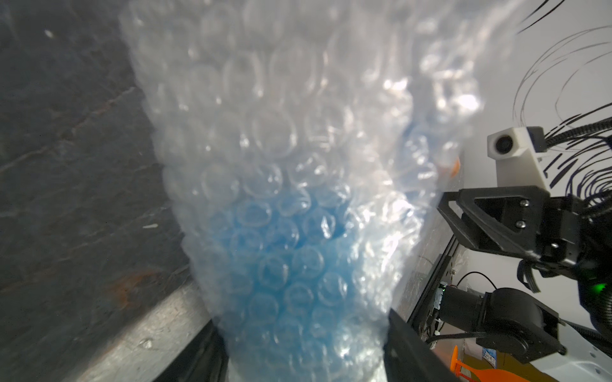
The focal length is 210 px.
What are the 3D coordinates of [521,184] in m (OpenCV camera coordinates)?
(0.245, -0.010, 0.241)

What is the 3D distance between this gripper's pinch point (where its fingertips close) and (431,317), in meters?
0.40

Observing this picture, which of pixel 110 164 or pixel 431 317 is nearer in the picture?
pixel 110 164

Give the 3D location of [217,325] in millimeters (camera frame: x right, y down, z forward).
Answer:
(-31, 44, 77)

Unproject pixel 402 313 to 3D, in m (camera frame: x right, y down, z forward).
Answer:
(0.145, 0.167, 0.317)

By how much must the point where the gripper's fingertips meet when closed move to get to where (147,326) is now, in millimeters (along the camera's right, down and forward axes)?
(-74, 8, 5)

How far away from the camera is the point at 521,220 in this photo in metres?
0.21

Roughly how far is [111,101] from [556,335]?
51.8 cm

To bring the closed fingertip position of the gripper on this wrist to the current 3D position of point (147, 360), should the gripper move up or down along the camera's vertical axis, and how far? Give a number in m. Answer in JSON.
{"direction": "down", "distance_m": 0.024}

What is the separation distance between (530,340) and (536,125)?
0.41m

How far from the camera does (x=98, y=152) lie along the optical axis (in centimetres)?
8.4

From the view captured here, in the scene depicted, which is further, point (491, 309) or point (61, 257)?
point (491, 309)

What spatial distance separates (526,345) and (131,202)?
0.48 m

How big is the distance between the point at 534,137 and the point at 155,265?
1.211 feet

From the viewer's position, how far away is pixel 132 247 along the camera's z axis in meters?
0.09

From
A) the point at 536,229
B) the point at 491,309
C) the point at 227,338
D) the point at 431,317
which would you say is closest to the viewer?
the point at 227,338

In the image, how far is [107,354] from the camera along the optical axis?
9.1 cm

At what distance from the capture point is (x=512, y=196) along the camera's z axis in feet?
0.70

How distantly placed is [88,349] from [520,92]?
2.318 ft

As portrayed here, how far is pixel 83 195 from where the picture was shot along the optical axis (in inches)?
3.24

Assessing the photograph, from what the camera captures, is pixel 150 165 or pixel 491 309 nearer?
pixel 150 165

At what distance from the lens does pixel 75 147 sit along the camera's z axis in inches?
3.14

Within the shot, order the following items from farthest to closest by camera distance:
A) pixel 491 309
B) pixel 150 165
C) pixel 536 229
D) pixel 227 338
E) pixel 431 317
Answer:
pixel 431 317 → pixel 491 309 → pixel 536 229 → pixel 150 165 → pixel 227 338

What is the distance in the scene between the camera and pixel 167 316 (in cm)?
10.5

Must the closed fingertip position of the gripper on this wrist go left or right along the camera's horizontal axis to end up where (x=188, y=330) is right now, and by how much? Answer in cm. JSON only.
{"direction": "left", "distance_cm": 6.1}

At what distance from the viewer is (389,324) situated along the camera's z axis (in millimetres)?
81

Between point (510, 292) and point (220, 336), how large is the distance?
0.46m
